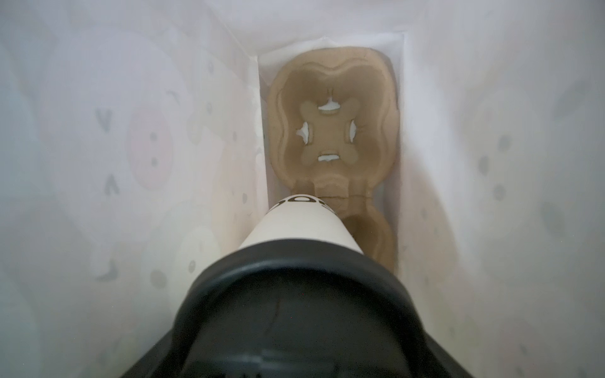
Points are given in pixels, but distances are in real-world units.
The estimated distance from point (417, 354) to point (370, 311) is 2.1 cm.
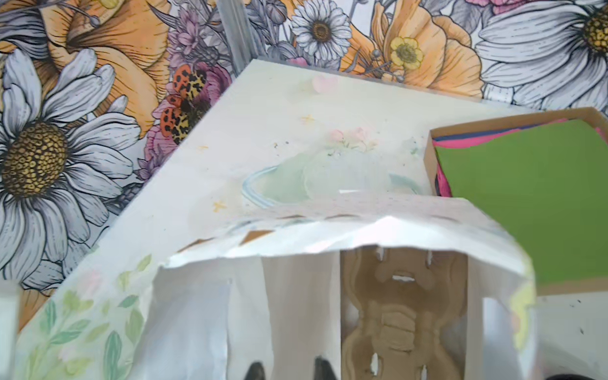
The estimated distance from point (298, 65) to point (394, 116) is 27.9 cm.
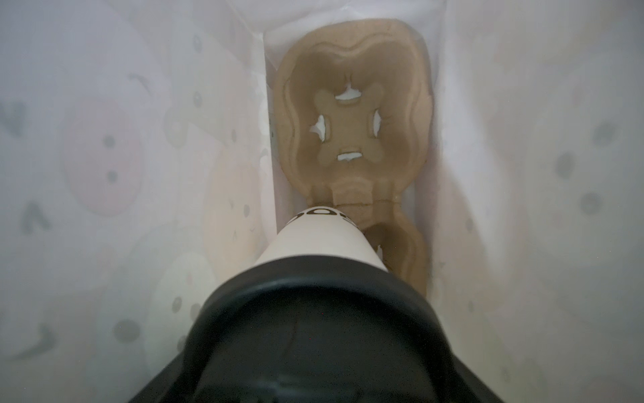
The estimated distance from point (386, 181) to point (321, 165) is 4.9 cm.
